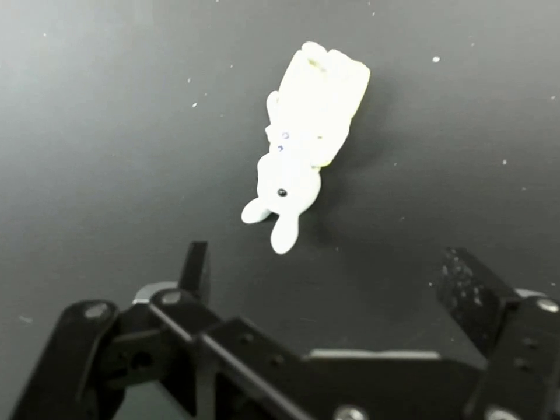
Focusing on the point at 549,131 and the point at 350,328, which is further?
the point at 350,328

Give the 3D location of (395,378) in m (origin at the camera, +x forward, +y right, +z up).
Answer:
(0.091, 0.024, -0.035)

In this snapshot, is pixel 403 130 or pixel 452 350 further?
pixel 452 350

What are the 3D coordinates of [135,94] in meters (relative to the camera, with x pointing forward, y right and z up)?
(0.225, -0.078, 0.062)

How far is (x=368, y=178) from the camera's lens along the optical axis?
225 millimetres

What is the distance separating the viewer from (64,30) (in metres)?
0.22

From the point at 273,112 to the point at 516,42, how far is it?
0.11m

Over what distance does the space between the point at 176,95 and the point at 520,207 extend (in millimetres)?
183

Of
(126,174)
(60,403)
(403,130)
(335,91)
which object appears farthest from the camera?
(126,174)

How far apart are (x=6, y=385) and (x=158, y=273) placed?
158 mm

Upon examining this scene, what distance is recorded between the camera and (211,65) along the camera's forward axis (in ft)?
0.71

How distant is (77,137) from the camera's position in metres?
0.24

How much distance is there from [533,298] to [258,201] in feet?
0.44

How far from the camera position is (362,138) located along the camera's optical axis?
220 mm

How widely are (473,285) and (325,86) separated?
104 millimetres

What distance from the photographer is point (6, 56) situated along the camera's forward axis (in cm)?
22.7

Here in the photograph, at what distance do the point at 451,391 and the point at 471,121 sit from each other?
0.16 m

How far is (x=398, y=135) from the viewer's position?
218mm

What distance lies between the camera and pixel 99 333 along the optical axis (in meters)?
0.10

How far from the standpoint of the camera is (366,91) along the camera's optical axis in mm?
213

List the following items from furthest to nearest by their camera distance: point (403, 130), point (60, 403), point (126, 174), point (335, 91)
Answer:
point (126, 174), point (403, 130), point (335, 91), point (60, 403)

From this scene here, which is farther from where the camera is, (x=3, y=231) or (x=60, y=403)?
(x=3, y=231)

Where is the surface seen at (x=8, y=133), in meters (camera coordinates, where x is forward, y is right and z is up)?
(0.239, -0.159, 0.045)
